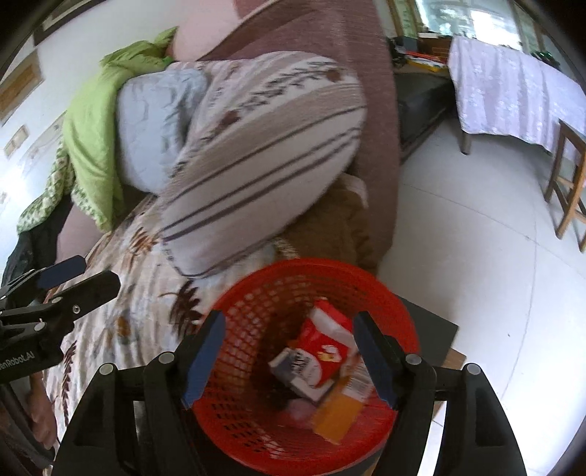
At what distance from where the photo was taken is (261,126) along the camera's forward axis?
0.18 m

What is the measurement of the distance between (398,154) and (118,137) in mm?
768

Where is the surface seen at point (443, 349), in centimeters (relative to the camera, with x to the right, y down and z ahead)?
(24.6, 15.4, 27.0)

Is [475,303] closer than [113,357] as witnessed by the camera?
No

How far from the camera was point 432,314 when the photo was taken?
313 mm

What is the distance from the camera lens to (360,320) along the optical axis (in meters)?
0.10

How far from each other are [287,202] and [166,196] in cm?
13.2

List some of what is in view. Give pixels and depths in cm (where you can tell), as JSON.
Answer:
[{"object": "red-and-white paper carton", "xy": [319, 352], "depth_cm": 23.4}, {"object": "round red plastic mesh basket", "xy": [256, 293]}]

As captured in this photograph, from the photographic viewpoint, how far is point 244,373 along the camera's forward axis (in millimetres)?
252

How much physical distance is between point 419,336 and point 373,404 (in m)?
0.20

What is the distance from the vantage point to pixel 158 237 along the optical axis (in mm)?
415

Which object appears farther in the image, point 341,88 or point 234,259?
point 234,259

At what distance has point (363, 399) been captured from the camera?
6.68 inches

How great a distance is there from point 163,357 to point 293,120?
200 mm

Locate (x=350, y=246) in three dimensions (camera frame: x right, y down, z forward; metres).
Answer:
(0.094, -0.009, 0.337)

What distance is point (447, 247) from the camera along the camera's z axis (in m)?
0.66

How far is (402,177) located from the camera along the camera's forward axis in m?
0.96

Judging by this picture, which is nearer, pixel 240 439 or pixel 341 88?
pixel 240 439
